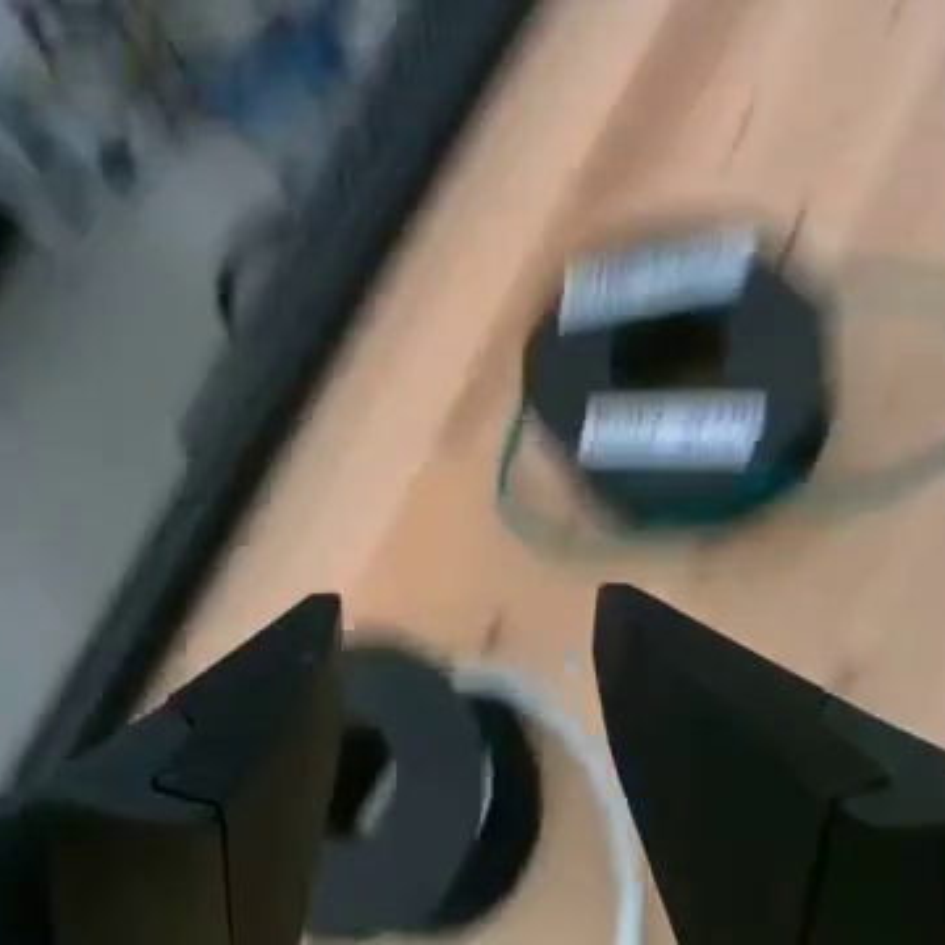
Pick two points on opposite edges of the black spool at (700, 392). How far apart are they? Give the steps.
Physical size ~ 5.8 cm
Edge pixels: (550, 434), (826, 358)
Size in the image = sqrt((826 - 550)**2 + (434 - 358)**2) = 286 px
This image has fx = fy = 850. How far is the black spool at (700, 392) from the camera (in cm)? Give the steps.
Distance from the camera = focal length * physical size / size in the image = 850 * 5.8 / 286 = 17.2 cm
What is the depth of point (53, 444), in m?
1.751
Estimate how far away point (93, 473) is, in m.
1.643
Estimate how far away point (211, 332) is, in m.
1.615
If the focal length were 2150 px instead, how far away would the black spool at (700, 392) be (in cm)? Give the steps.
Distance from the camera = focal length * physical size / size in the image = 2150 * 5.8 / 286 = 43.6 cm
